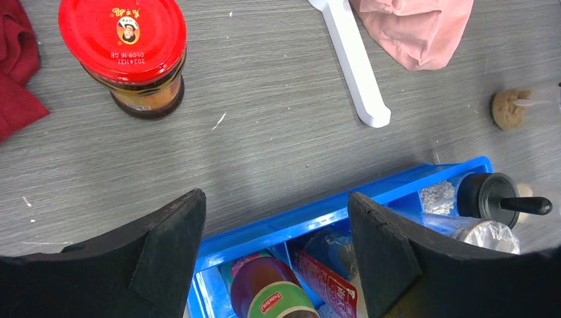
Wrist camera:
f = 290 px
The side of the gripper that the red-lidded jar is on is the left.
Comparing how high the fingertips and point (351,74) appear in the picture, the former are lower.
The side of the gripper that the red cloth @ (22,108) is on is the left.
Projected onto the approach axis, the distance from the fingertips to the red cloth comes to 3.8 inches.
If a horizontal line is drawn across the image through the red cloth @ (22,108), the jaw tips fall below it.
